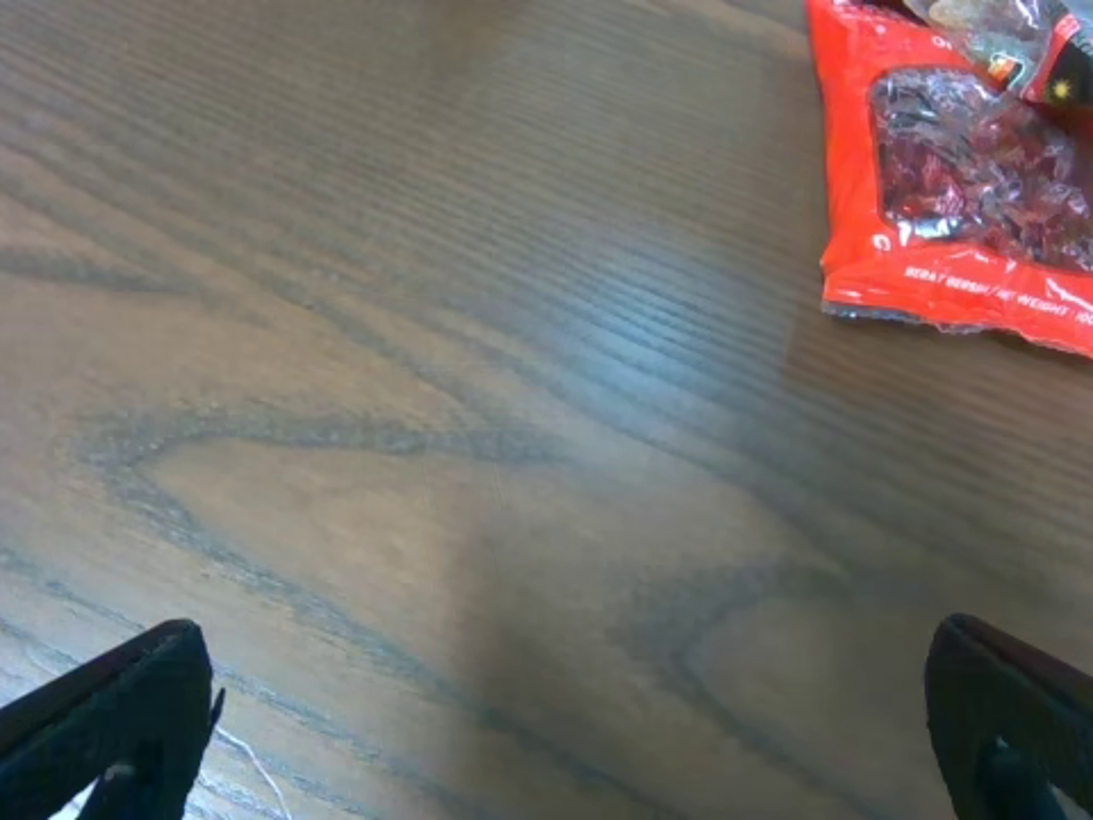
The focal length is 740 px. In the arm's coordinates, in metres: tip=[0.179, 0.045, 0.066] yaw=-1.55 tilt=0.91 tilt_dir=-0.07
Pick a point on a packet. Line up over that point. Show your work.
Packet: at (987, 212)
Going straight down, the gripper lands at: (516, 722)
Error right in the picture ≈ 0.126 m
Error up in the picture ≈ 0.130 m
Picture right, in the arm's axes = (cos(yaw), sin(yaw)) = (cos(-1.55), sin(-1.55)) = (0.021, -1.000)
Picture up, in the arm's axes = (-sin(yaw), cos(yaw)) = (1.000, 0.021)
Move = error right · picture right + error up · picture up = 0.126 · (0.021, -1.000) + 0.130 · (1.000, 0.021) = (0.133, -0.123) m
Target = tip + move = (0.179, 0.045) + (0.133, -0.123) = (0.312, -0.078) m
Distance to move = √(0.133² + (-0.123)²) = 0.181 m
Lined up before moving (within 0.02 m)? 0.181 ≥ 0.02, so no
